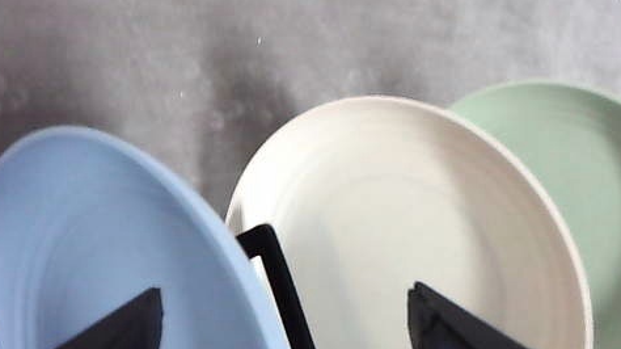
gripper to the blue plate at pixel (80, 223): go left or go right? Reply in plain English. To reach the blue plate, the hand has to go left.
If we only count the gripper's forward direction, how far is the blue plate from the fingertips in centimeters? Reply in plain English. Along the gripper's pointing direction, the blue plate lies ahead of the fingertips by 11.1 cm.
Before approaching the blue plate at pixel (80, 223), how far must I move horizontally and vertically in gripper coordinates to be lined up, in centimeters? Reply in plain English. The sideways and vertical offset from the gripper's axis to the blue plate at pixel (80, 223) is 8.3 cm left and 2.7 cm down.
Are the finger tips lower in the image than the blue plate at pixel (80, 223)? Yes.
